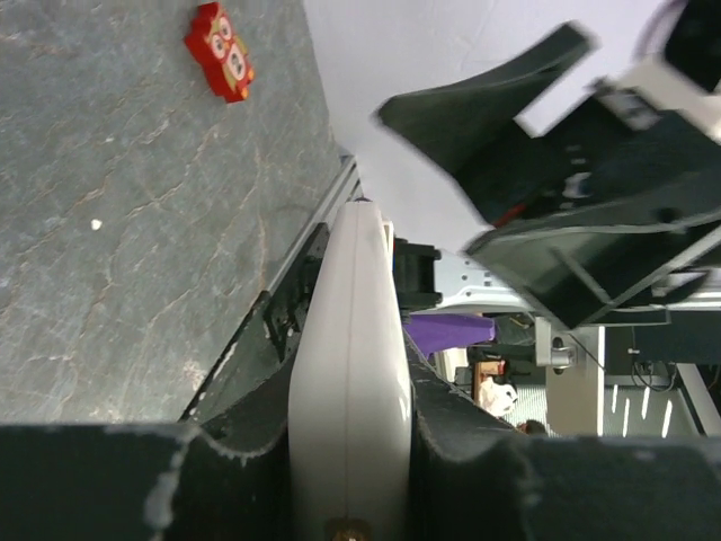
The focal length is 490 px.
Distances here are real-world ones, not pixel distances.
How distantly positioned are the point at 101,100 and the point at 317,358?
0.965 feet

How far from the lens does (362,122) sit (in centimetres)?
75.7

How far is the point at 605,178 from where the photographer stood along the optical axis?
0.753ft

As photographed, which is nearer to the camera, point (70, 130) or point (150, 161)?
point (70, 130)

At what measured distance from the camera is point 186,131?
374 millimetres

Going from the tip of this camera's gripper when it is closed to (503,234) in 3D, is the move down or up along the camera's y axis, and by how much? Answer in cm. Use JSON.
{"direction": "up", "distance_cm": 3.2}

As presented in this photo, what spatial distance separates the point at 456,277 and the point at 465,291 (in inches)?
0.72

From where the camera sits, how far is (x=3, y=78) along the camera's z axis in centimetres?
23.6

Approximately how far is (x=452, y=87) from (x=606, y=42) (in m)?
0.52

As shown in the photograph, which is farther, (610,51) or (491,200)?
(610,51)

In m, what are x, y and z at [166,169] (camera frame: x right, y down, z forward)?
(-0.140, -0.073, 0.350)

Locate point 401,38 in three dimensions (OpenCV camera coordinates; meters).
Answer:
(0.057, -0.323, 0.675)

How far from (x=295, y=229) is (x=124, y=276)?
27.3 centimetres

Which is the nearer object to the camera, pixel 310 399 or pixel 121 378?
pixel 310 399

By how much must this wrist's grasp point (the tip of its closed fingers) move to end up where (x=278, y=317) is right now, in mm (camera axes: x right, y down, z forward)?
(-82, 28, 348)

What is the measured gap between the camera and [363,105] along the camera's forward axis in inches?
29.10

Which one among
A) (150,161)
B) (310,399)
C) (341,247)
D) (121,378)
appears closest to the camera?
(310,399)

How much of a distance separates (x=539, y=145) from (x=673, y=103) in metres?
0.06

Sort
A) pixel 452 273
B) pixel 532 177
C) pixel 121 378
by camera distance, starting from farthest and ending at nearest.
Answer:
pixel 452 273 → pixel 121 378 → pixel 532 177

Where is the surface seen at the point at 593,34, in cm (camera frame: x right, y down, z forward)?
(30.1, -30.6, 62.2)

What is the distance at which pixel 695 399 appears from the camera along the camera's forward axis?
13.183 ft

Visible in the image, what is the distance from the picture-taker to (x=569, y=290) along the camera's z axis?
0.21 m

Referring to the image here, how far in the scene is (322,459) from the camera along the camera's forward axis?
2.56 inches

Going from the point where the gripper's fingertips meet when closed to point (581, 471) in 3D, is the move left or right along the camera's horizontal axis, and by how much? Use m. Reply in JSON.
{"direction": "right", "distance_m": 0.017}

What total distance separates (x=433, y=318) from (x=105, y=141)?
67.7 centimetres

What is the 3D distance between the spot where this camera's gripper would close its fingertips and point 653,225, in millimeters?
125

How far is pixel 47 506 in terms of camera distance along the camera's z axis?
1.24 inches
